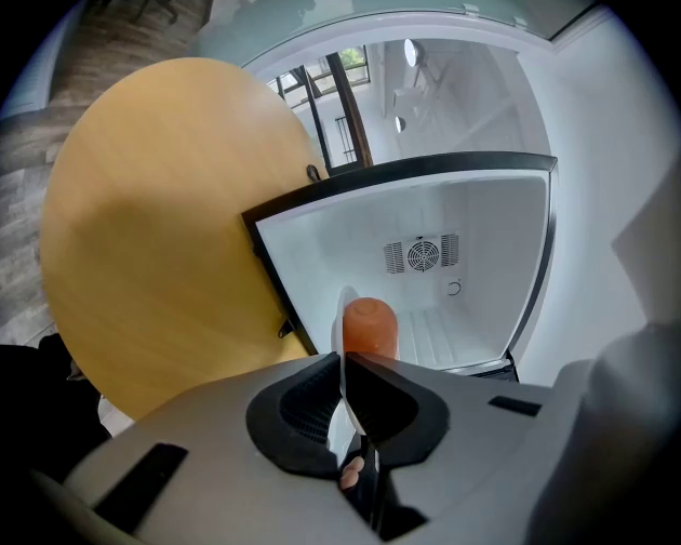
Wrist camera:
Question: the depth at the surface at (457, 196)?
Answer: About 31.4 cm

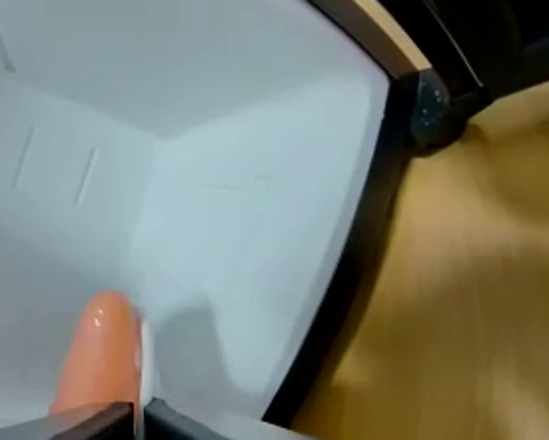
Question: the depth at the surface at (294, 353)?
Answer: About 12.0 cm

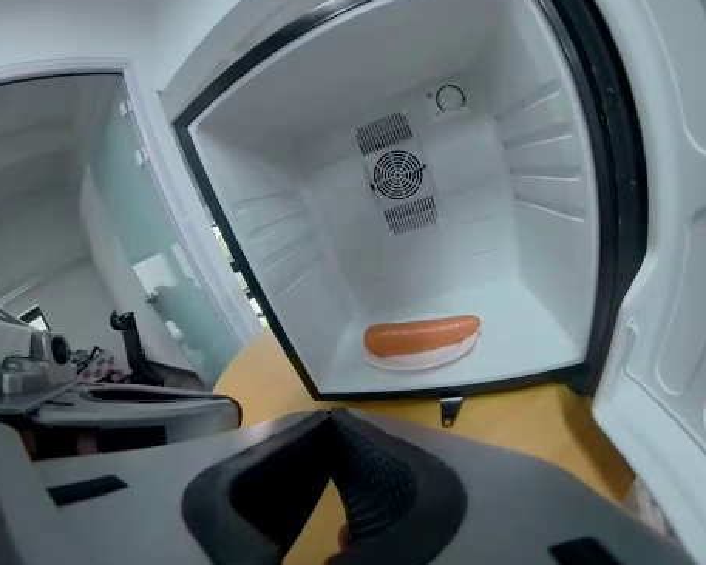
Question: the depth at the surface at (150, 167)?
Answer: About 91.1 cm

